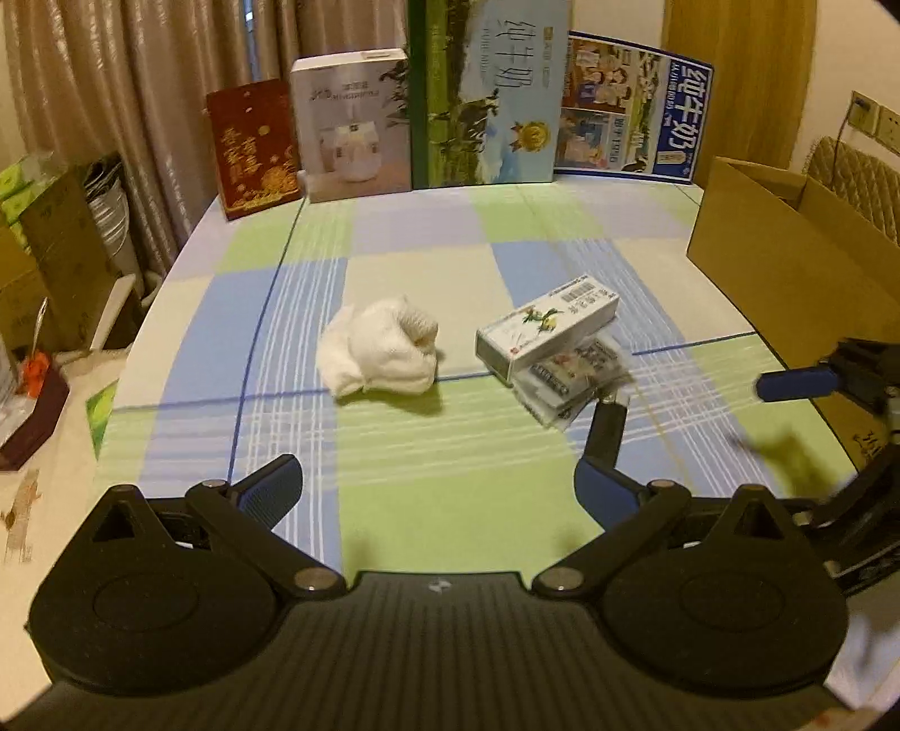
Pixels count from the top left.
The estimate for the length of the white cloth is 82 mm.
The nearer to the camera, of the cardboard box seen at [751, 249] and the white cloth, is the white cloth.
The true width of the white cloth is 55 mm.
